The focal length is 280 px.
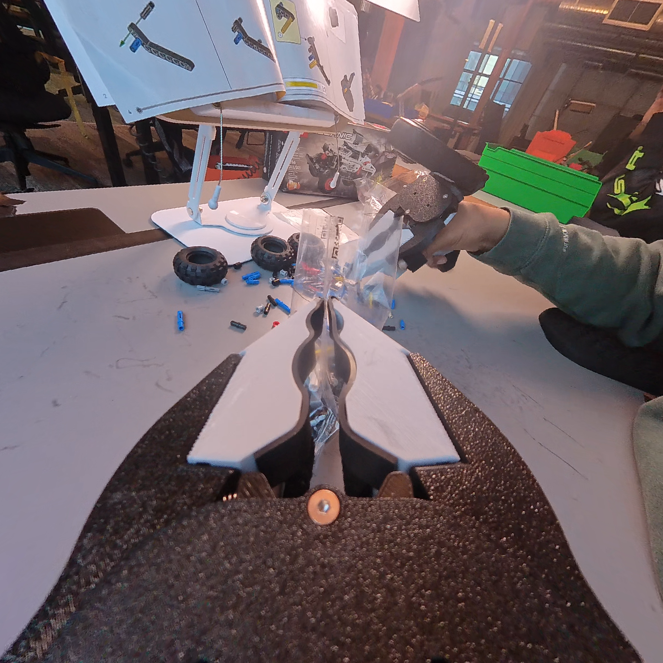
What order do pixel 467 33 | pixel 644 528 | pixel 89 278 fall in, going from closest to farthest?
pixel 644 528 → pixel 89 278 → pixel 467 33

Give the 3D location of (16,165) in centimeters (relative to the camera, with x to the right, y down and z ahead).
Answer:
(-172.3, -90.7, 152.1)

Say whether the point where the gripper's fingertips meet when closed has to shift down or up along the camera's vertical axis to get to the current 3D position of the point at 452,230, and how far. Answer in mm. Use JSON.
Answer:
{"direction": "up", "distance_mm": 109}

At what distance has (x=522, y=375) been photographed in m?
0.329

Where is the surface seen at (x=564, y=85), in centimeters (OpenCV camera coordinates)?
(364.4, -384.9, 435.8)

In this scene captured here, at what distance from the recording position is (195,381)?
228mm

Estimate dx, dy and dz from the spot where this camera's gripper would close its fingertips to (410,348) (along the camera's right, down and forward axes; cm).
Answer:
(9.1, 3.4, 16.7)

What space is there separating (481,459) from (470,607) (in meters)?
0.030

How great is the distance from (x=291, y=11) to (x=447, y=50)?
5.268 meters

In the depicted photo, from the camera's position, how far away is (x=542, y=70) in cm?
436.4

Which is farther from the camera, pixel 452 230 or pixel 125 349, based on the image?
pixel 452 230

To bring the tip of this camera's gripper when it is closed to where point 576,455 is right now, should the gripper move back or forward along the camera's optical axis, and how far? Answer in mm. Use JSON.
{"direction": "forward", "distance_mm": 108}

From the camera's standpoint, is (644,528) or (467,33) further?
(467,33)

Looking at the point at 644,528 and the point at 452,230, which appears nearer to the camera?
the point at 644,528

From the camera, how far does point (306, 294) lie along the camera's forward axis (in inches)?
5.78

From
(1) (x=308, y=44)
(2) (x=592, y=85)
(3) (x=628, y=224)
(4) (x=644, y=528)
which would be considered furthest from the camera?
(2) (x=592, y=85)

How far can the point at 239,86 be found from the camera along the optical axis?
0.832ft

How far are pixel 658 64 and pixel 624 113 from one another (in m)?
0.744

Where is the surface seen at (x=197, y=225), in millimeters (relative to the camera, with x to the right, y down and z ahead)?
(-195, -154, 404)

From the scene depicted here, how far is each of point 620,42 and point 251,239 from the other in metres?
7.015

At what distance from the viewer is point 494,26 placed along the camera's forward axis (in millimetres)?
3997

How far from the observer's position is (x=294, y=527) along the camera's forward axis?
49 mm

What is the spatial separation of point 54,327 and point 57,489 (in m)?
0.142

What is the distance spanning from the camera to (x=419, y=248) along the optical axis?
31.9 centimetres

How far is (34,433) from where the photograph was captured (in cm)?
17.6

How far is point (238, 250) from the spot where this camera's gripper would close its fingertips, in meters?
0.280

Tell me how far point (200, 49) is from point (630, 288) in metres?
0.524
